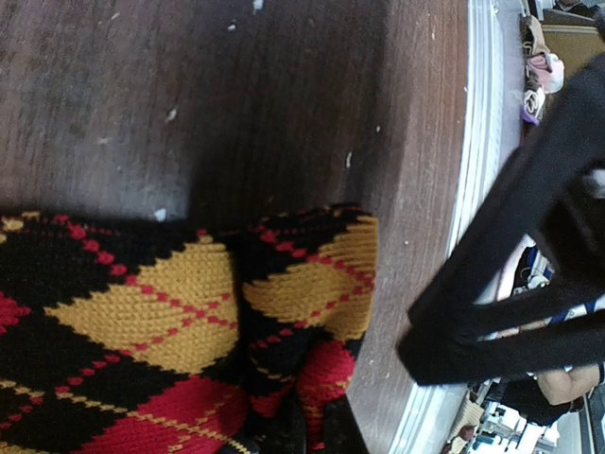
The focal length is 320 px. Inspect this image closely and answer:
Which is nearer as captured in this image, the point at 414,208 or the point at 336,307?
the point at 336,307

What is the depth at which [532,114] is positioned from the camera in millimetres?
462

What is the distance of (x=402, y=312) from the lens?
0.566 feet

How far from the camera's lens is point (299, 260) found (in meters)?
0.070

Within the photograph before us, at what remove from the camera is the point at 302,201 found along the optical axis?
3.83 inches

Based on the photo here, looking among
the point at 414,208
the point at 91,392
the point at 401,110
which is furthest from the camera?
the point at 414,208

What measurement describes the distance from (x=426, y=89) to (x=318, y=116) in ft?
0.301

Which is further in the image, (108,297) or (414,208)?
(414,208)

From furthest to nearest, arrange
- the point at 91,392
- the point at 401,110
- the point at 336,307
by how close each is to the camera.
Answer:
the point at 401,110
the point at 336,307
the point at 91,392

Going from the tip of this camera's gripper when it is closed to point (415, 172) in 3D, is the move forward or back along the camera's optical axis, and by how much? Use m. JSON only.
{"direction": "forward", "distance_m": 0.060}

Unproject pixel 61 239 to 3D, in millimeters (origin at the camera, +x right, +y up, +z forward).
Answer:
(-44, -1, 45)

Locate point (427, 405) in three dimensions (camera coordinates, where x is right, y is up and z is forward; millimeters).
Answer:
(118, -169, 275)

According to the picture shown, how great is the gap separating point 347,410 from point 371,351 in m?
0.082

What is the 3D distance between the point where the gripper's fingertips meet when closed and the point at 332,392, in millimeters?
18

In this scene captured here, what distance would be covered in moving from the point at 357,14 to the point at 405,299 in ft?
0.472

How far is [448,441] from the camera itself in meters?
0.505

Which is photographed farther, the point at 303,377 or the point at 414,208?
the point at 414,208

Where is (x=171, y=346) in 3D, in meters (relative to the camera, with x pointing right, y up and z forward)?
(-0.030, -0.024, 0.062)

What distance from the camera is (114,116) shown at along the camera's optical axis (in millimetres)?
52

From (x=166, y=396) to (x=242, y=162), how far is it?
0.199 feet

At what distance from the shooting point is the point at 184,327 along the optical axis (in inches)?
2.49

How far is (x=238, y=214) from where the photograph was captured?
80 mm

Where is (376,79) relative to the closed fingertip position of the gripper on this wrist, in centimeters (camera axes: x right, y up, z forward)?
(2.5, 11.5, 2.1)

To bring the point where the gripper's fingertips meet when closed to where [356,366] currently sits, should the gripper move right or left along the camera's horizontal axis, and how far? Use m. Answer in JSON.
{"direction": "right", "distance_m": 0.022}

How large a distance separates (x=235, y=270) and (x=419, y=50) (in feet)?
0.468

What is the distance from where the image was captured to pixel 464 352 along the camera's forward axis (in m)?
0.065

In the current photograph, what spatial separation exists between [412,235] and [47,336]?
159mm
